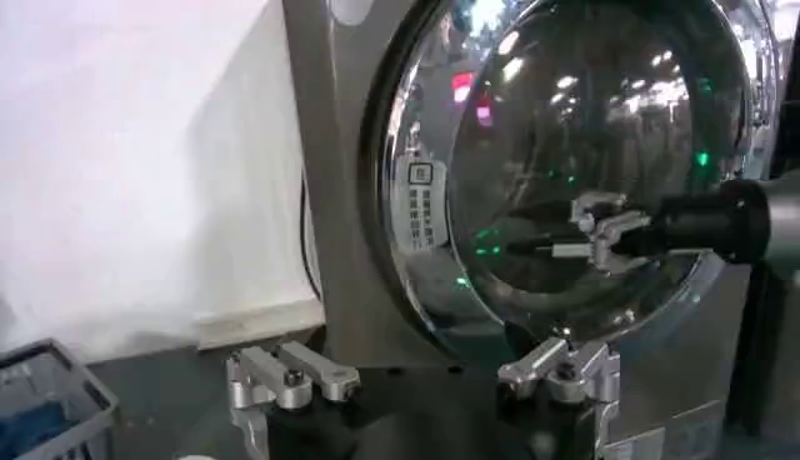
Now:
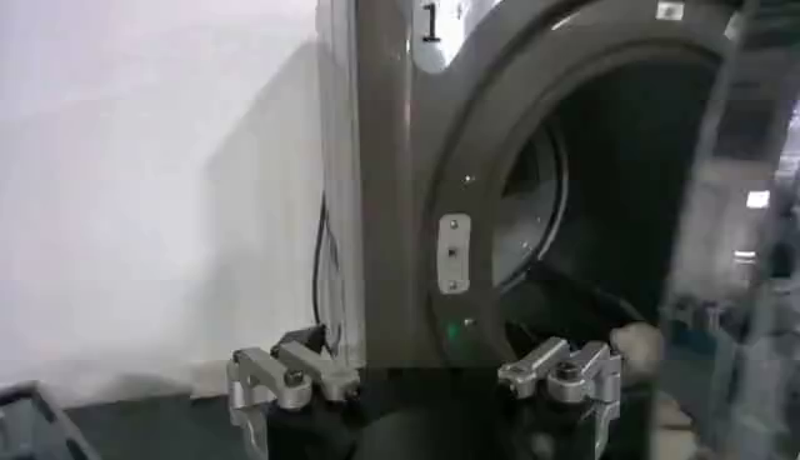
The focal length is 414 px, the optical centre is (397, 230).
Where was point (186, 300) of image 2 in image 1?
[184, 261]
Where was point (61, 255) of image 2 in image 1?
[60, 225]
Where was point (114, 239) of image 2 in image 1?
[108, 206]
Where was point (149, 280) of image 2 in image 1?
[146, 244]
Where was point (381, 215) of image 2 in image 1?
[323, 163]
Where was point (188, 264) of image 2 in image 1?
[181, 226]
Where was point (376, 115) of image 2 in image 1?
[308, 68]
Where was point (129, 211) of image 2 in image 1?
[119, 179]
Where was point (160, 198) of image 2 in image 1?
[147, 164]
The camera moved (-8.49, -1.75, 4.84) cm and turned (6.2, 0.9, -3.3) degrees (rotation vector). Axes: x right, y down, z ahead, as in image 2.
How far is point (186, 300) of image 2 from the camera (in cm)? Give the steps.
Same point in image 1: (184, 261)
Lens distortion: small
Without the rotation = (184, 261) rotated by (-6.2, -0.9, 3.3) degrees = (170, 294)
Parallax in x = 170 - 186 = -16 px
Pixels from centre = 170 - 397 = -227 px
Depth = (focal length * move right - pixels from centre * move ahead) / parallax = (414 * (-8.49) - (-227) * 4.84) / (-16) = (-3514.86 - (-1098.68)) / (-16) = -2416.18 / (-16) = 151.0 cm
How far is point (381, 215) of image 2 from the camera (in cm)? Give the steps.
Same point in image 1: (323, 163)
Lens distortion: small
Without the rotation = (323, 163) rotated by (-6.2, -0.9, 3.3) degrees = (320, 204)
Parallax in x = 320 - 381 = -61 px
Pixels from centre = 320 - 397 = -77 px
Depth = (focal length * move right - pixels from centre * move ahead) / parallax = (414 * (-8.49) - (-77) * 4.84) / (-61) = (-3514.86 - (-372.68)) / (-61) = -3142.18 / (-61) = 51.5 cm
